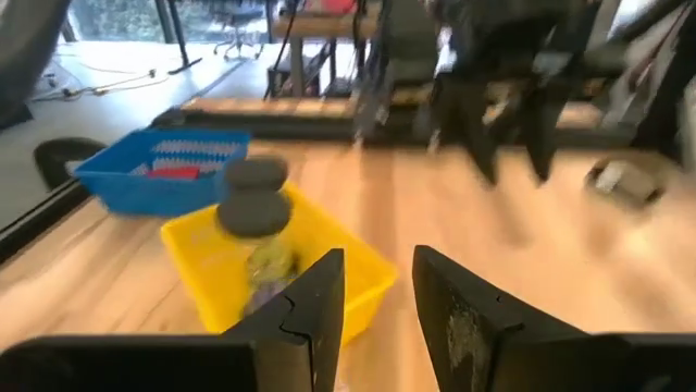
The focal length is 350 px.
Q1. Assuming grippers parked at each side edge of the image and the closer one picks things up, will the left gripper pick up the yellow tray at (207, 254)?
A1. yes

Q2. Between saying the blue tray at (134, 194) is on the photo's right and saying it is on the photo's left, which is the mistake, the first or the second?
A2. the first

